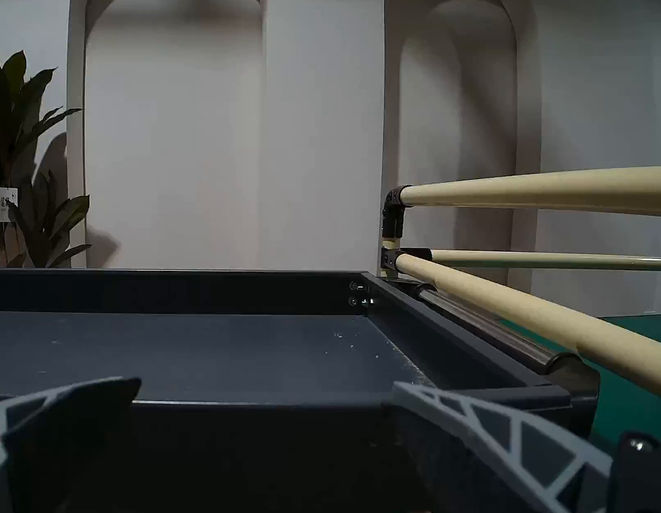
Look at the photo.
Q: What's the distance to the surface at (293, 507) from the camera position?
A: About 0.17 m.
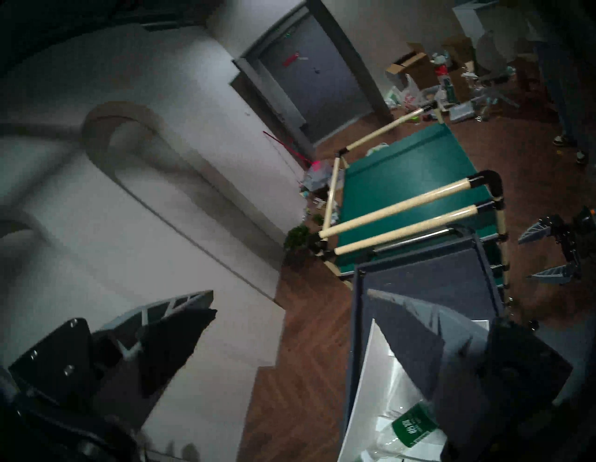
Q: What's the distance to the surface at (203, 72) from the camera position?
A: About 2.99 m.
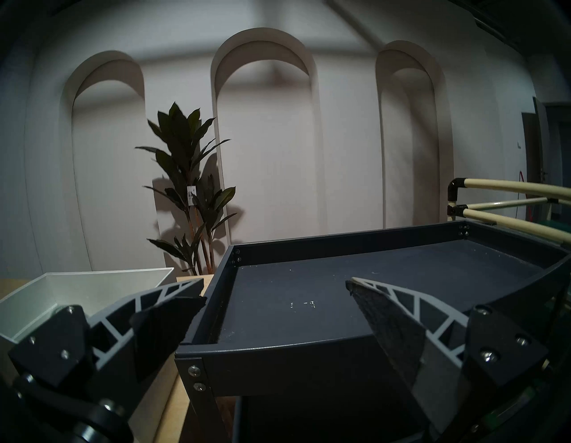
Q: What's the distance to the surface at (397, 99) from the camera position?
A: About 1.92 m.
